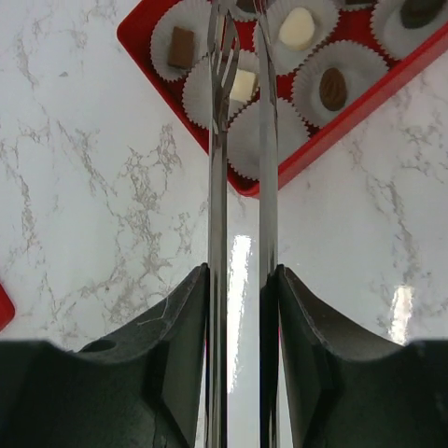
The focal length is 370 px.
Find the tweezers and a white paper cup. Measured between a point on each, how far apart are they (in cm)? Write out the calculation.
Tweezers: pixel (216, 333), depth ≈ 12.3 cm
White paper cup: pixel (361, 65), depth ≈ 31.1 cm
Difference across the image ≈ 20.5 cm
Depth difference = 31.1 - 12.3 = 18.8 cm
Total distance = sqrt(difference across the image^2 + depth difference^2) = sqrt(20.5^2 + 18.8^2) = 27.8 cm
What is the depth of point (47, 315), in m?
0.425
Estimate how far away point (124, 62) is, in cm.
39.6
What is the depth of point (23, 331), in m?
0.435
